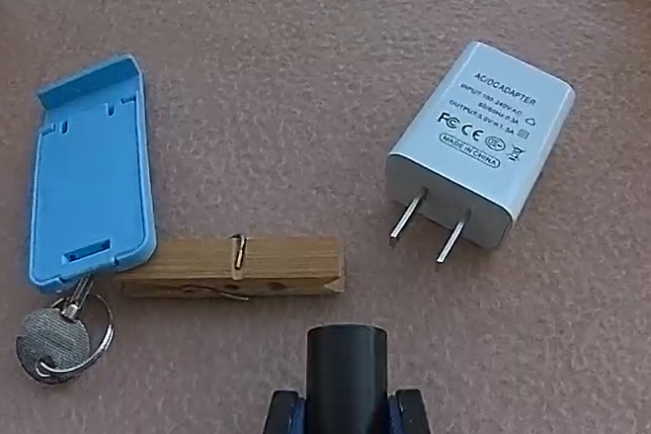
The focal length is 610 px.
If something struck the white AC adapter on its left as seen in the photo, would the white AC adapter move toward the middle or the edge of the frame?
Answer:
the edge
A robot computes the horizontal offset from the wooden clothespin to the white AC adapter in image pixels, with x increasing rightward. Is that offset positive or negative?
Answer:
positive
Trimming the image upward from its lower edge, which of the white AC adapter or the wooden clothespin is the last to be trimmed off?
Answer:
the white AC adapter
